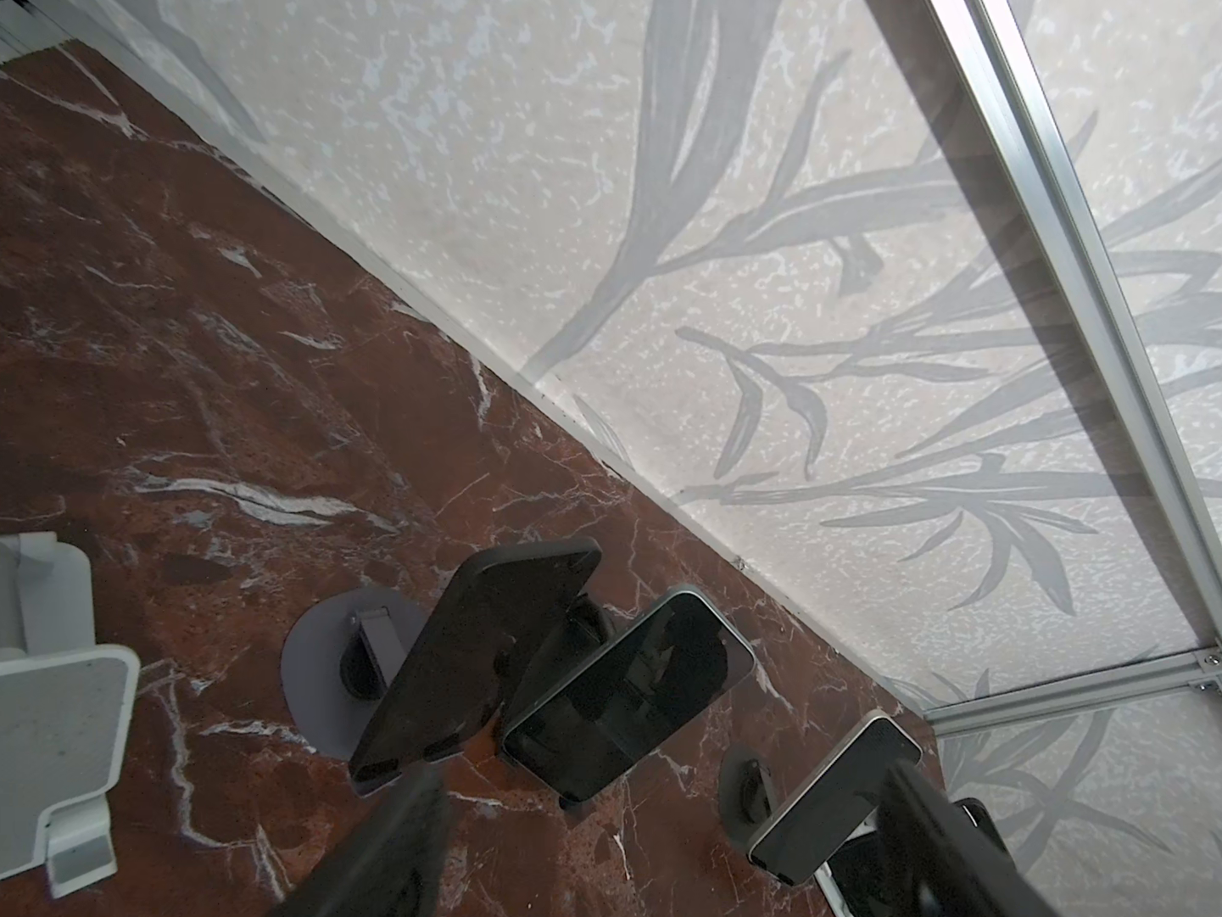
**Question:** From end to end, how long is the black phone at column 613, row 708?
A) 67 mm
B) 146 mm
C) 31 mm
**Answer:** B

